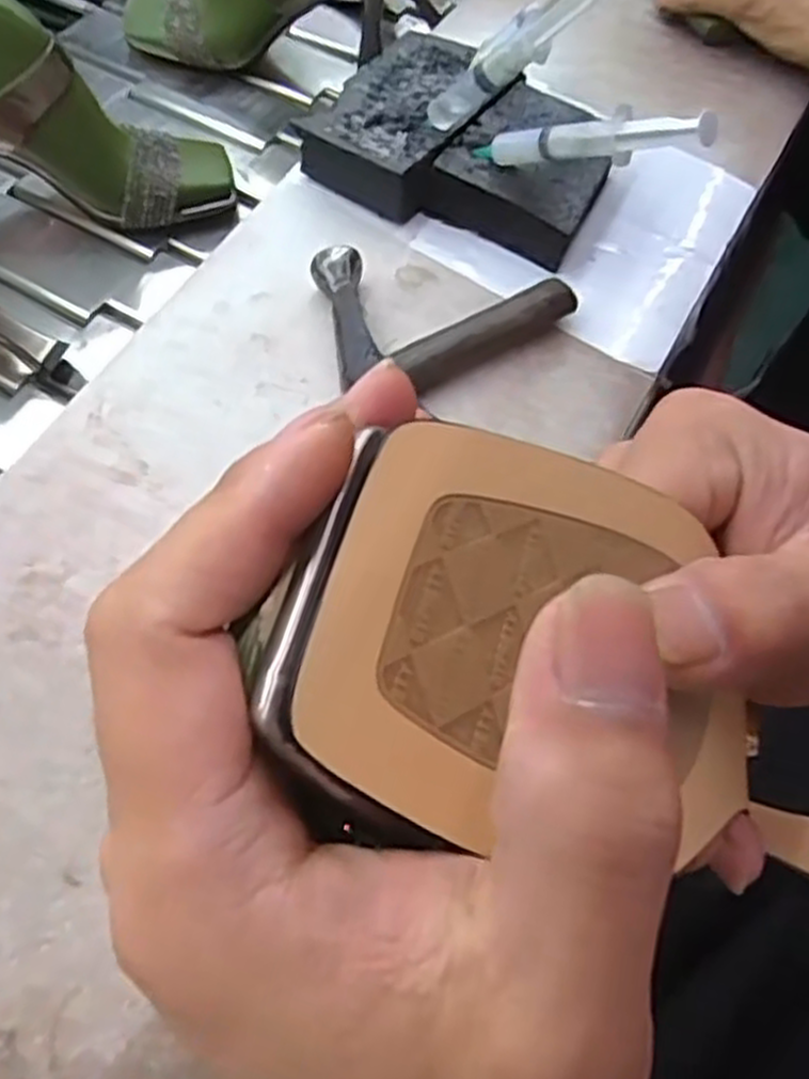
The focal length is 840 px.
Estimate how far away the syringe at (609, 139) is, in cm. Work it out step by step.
Endpoints: (474, 150), (716, 136)
Physical size ≈ 12.3 cm
Size in pixels = sqrt((716 - 474)^2 + (150 - 136)^2) = 242 px
Depth = focal length * physical size / size in pixels = 840 * 12.3 / 242 = 42.7 cm
